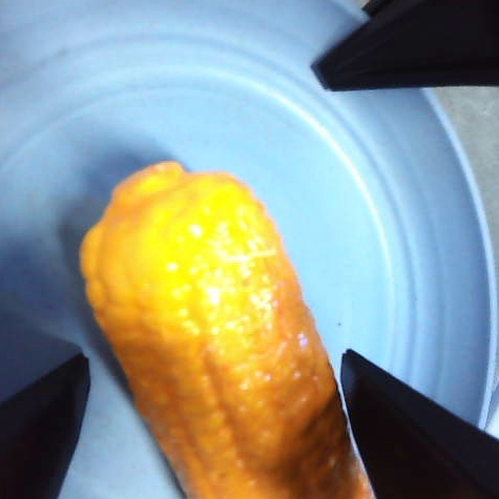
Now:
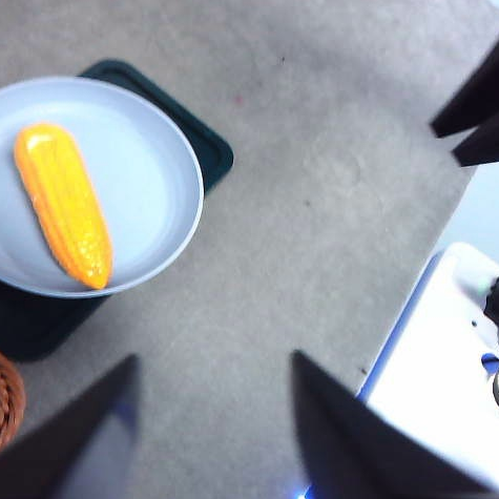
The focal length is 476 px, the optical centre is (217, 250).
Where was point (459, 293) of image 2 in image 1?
out of view
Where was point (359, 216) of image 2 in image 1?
[497, 148]
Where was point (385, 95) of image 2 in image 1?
out of view
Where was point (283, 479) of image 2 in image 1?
out of view
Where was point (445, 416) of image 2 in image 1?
out of view
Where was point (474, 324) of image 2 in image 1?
out of view
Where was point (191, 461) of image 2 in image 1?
out of view
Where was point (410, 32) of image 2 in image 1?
out of view
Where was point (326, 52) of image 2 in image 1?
out of view
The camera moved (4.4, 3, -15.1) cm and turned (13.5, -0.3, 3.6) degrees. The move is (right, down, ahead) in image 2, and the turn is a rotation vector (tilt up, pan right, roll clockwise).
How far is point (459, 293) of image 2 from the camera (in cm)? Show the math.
In image 1: out of view, so can't triangulate
Depth by eye ~ 46.8 cm
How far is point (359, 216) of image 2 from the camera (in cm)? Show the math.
In image 1: (497, 148)
Lens distortion: small
With the camera's turn undone = (497, 148) rotated by (-13.5, 0.3, -3.6) degrees = (490, 245)
Shift in x = 490 - 359 = 131 px
Pixels from centre = 490 - 217 = 273 px
Depth = (focal length * move right - pixels from centre * move ahead) / shift = (476 * 4.4 - 273 * (-15.1)) / 131 = (2094.4 - (-4122.3)) / 131 = 6216.7 / 131 = 47.5 cm
